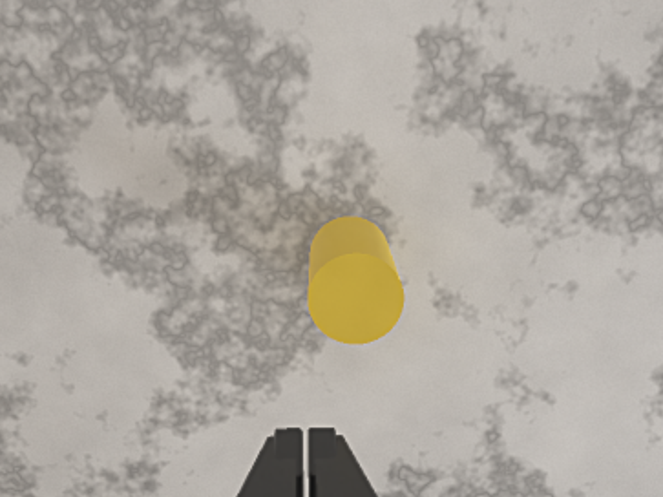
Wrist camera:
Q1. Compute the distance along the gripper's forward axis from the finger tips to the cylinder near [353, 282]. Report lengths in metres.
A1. Around 0.080 m forward.

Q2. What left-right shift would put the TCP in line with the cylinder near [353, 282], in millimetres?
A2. Roughly 16 mm to the right for the cylinder near [353, 282].

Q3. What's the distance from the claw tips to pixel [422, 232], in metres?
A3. My estimate: 0.140 m.

